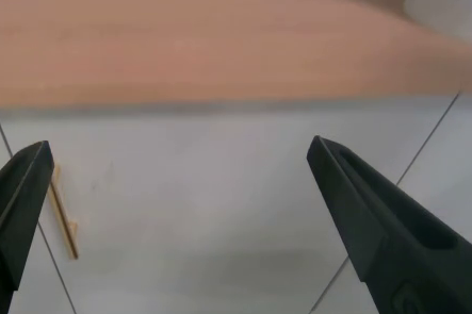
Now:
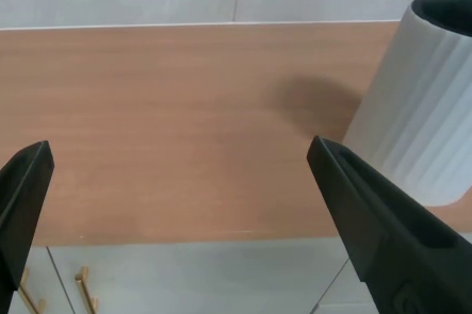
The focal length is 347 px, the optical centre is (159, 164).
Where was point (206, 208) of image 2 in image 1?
[229, 63]
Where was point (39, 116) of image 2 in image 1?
out of view
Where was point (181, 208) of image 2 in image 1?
[194, 64]
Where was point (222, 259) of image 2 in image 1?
[250, 143]
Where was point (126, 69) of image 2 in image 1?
out of view
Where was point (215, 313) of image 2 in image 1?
[234, 250]
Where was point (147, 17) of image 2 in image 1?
out of view
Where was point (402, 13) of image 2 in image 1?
out of view
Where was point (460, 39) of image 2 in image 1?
out of view
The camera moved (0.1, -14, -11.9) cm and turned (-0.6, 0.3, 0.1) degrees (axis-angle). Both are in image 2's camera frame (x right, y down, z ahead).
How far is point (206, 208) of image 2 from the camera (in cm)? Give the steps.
Same point in image 1: (229, 63)
Lens distortion: small
Corrected for the turn = (229, 63) rotated by (0.6, -0.3, -0.1) degrees = (227, 59)
Disparity in y = 59 - 208 = -149 px
Pixels from centre = 59 - 164 = -105 px
Depth = (focal length * move down - pixels from centre * move ahead) / disparity = (347 * (-14) - (-105) * (-11.9)) / (-149) = (-4858 - 1249.5) / (-149) = -6107.5 / (-149) = 41.0 cm
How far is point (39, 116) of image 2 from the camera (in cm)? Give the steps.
Same point in image 1: out of view, so can't triangulate
Estimated depth ~ 54.1 cm
